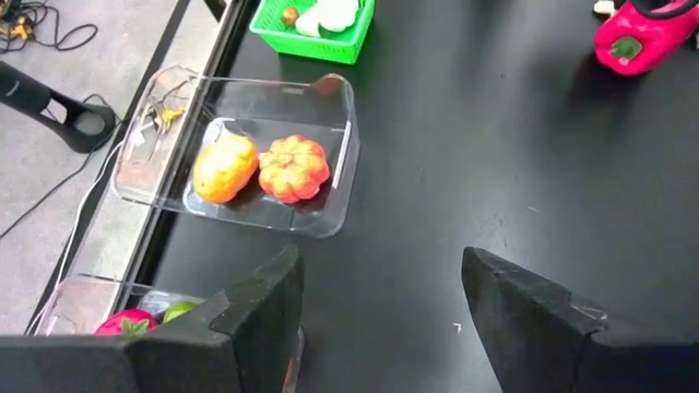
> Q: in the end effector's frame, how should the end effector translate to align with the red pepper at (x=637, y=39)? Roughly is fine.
11 inches right; 3 inches up
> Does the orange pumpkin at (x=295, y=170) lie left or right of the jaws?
left
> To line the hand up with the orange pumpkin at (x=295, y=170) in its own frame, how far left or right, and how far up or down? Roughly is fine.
3 inches left; 2 inches down
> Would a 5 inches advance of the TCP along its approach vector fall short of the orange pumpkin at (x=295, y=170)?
yes
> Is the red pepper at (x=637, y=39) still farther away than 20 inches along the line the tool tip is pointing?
no
